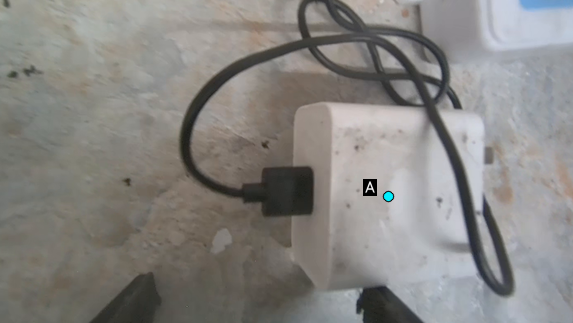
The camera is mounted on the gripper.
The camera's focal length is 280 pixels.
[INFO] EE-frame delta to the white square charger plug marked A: right: 40 millimetres / up: 34 millimetres / forward: 3 millimetres
